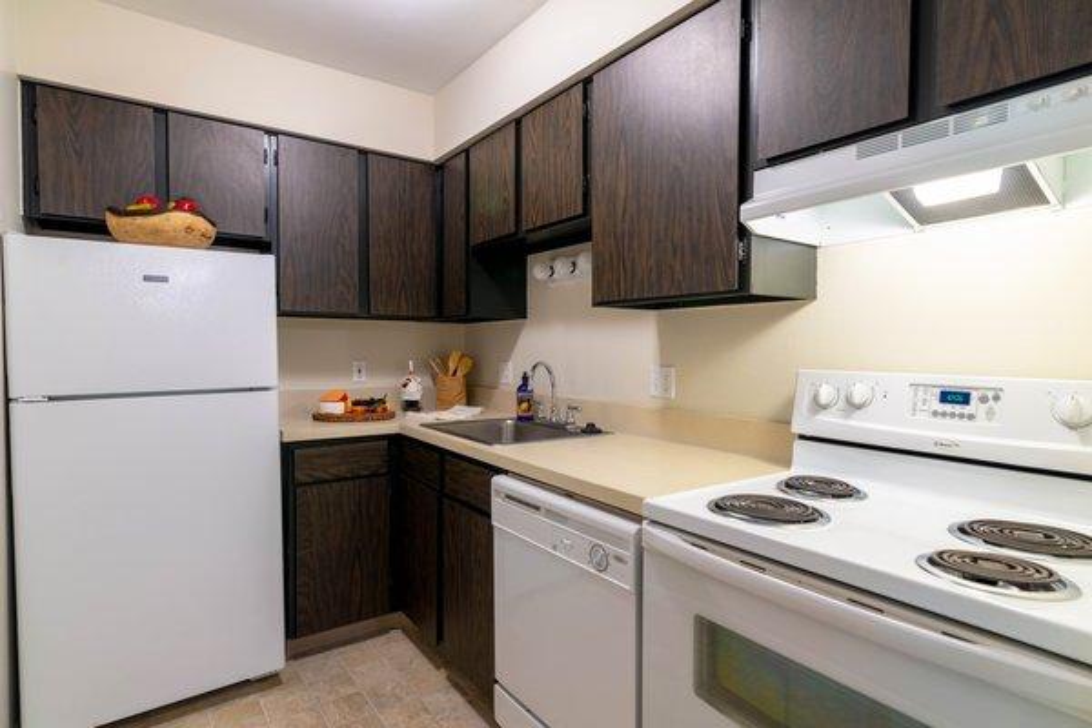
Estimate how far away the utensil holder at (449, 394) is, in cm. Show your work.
Opposite edges: (445, 374), (445, 410)
Real size ~ 18.7 cm
Size in pixels = 410 - 374 = 36 px
Focal length ~ 560 px
Distance = focal length * real size / size in pixels = 560 * 18.7 / 36 = 290.9 cm
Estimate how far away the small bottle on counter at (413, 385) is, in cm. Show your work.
Opposite edges: (411, 359), (411, 411)
Real size ~ 26.3 cm
Size in pixels = 411 - 359 = 52 px
Distance = focal length * real size / size in pixels = 560 * 26.3 / 52 = 283.2 cm
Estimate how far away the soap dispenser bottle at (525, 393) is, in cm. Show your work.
Opposite edges: (525, 371), (524, 420)
Real size ~ 21.3 cm
Size in pixels = sqrt((525 - 524)**2 + (420 - 371)**2) = 49 px
Distance = focal length * real size / size in pixels = 560 * 21.3 / 49 = 243.4 cm
